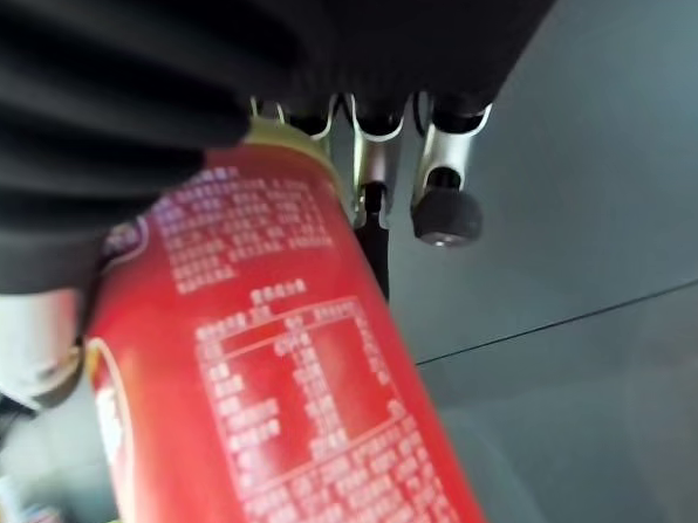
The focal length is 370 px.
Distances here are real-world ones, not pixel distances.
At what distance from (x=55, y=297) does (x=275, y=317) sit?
3.9 cm

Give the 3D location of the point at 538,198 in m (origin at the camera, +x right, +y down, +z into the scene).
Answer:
(0.111, -0.037, 0.223)

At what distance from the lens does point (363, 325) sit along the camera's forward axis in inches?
2.93

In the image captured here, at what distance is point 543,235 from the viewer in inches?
8.81

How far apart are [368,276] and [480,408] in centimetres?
22.1

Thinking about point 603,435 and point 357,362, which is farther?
point 603,435

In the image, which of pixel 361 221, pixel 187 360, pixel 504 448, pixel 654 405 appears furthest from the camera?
pixel 504 448

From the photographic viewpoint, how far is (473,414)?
26.4 centimetres

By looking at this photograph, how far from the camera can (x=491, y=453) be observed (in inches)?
10.27

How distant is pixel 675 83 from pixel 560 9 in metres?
0.07

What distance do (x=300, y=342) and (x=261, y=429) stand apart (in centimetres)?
1.6

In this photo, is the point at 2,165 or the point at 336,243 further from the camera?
the point at 336,243

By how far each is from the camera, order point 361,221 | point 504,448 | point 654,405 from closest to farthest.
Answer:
1. point 361,221
2. point 654,405
3. point 504,448

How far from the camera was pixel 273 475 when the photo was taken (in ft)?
0.19

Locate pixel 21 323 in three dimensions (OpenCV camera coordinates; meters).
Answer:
(-0.059, 0.011, 0.064)

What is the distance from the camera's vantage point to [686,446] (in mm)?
199

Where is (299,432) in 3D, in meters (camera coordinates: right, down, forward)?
(-0.008, 0.029, 0.062)

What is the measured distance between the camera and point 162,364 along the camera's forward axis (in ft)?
0.21

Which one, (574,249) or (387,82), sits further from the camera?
(574,249)

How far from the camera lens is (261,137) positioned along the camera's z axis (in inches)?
3.30

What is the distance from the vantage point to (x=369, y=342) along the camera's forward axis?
0.07 m

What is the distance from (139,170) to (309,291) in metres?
0.04

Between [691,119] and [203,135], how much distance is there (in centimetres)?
22.8
